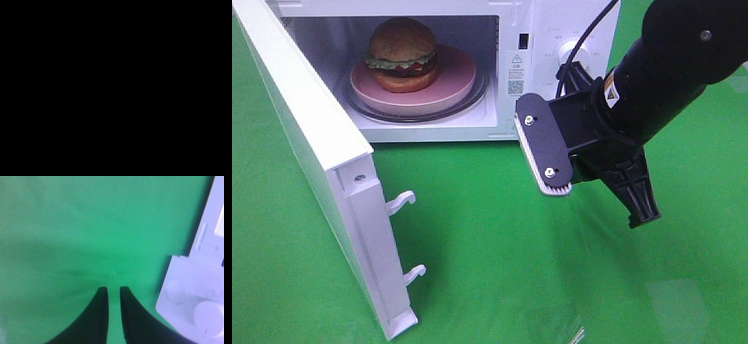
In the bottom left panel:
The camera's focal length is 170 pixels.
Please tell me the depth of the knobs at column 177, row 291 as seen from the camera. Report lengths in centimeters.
About 25.2 cm.

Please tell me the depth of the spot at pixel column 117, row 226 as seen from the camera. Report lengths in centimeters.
About 23.4 cm.

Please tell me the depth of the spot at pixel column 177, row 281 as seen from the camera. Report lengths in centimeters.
About 25.3 cm.

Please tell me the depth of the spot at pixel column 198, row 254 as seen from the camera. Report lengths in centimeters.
About 22.7 cm.

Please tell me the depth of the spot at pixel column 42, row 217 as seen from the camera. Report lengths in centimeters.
About 18.7 cm.

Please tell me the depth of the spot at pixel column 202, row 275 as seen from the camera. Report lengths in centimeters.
About 22.0 cm.

